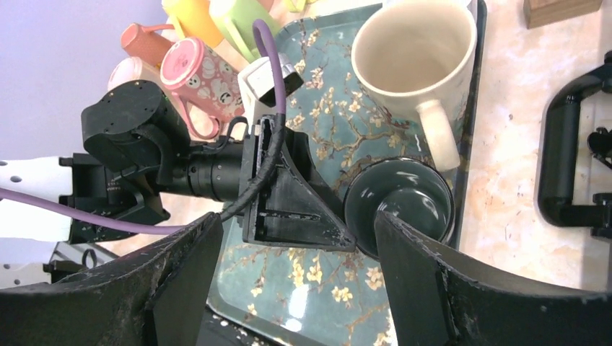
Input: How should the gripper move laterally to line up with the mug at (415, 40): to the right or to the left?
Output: right
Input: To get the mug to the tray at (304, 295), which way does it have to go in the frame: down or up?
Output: down
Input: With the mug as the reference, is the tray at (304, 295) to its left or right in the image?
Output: left
